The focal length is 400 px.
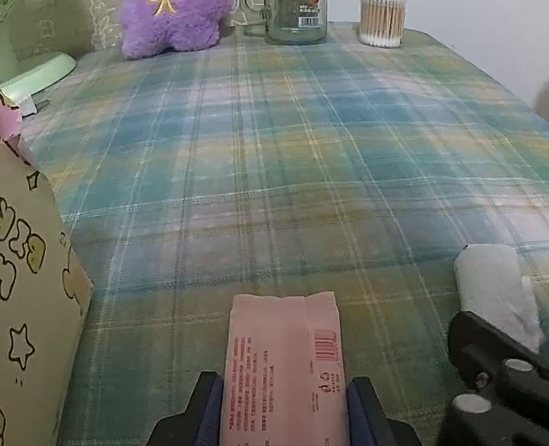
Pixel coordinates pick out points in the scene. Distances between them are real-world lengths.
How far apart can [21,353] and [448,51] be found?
536 millimetres

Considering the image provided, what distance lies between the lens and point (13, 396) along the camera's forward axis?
0.276 feet

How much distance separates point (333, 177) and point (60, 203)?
0.159 metres

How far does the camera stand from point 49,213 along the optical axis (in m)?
0.122

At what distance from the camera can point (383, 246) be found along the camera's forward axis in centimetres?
17.5

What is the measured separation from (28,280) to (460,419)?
117 millimetres

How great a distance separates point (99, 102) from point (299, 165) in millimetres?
223

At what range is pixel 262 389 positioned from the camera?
4.46 inches

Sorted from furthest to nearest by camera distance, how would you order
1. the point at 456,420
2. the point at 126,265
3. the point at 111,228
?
the point at 111,228
the point at 126,265
the point at 456,420

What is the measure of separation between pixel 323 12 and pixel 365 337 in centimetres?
41.6

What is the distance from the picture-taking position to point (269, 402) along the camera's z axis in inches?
4.31

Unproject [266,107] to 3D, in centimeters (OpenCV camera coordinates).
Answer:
(-0.6, -8.8, 29.5)

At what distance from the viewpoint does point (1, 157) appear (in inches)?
3.76

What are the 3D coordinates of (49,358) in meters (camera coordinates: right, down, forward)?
(-0.073, 0.041, 0.109)

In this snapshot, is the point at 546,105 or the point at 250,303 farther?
the point at 546,105

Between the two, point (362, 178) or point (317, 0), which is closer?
point (362, 178)

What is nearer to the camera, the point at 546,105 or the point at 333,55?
the point at 333,55

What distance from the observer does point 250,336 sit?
12.9cm

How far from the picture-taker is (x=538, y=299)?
0.148 meters

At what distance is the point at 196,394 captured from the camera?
100 millimetres

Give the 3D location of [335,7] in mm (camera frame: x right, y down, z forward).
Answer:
(86, -318, 522)

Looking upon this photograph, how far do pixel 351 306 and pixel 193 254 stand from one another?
0.073 m

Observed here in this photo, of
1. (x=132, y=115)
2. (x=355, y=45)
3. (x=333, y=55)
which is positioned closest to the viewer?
(x=132, y=115)
